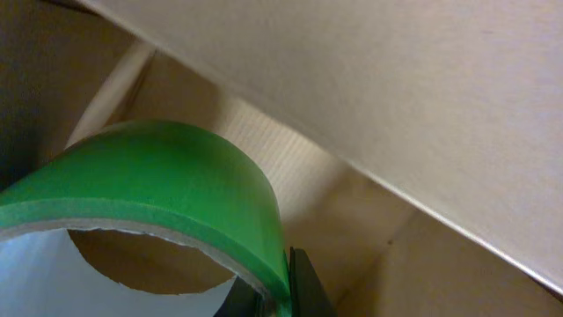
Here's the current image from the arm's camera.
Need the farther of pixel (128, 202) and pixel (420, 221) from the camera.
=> pixel (420, 221)
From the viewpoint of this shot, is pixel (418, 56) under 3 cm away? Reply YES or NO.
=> NO
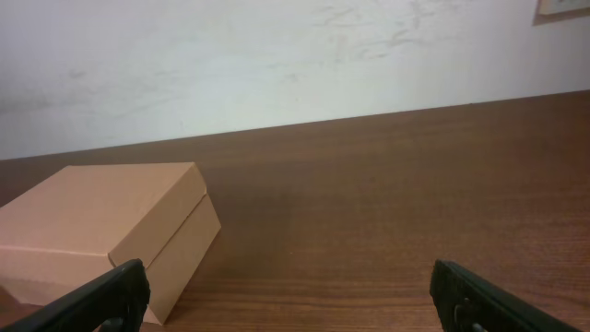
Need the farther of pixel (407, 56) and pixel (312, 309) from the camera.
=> pixel (407, 56)
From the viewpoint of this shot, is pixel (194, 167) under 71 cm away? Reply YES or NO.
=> YES
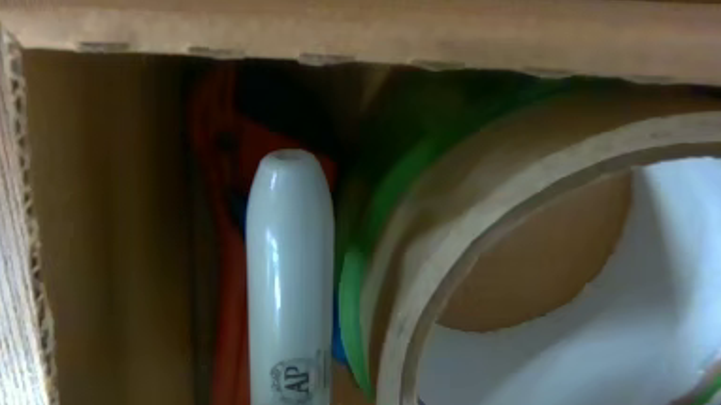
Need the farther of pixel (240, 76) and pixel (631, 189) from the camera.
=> pixel (631, 189)
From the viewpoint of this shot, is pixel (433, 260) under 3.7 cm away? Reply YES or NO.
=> NO
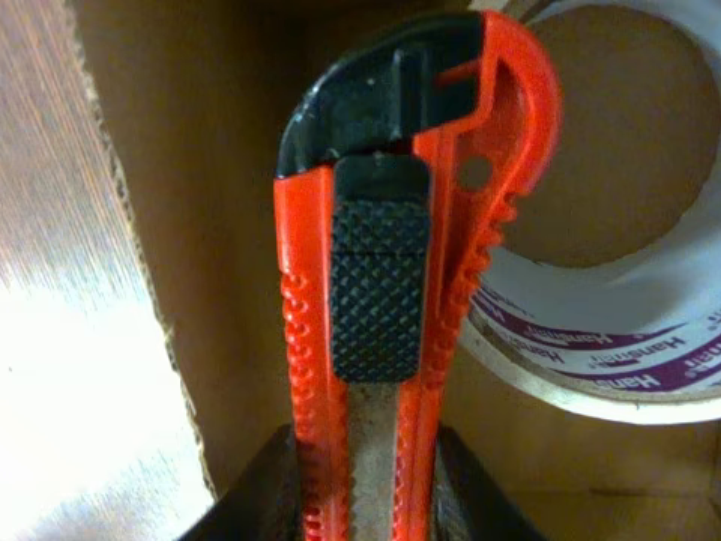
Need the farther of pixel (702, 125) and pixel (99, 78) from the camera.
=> pixel (702, 125)
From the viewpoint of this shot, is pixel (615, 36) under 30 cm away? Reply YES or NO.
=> YES
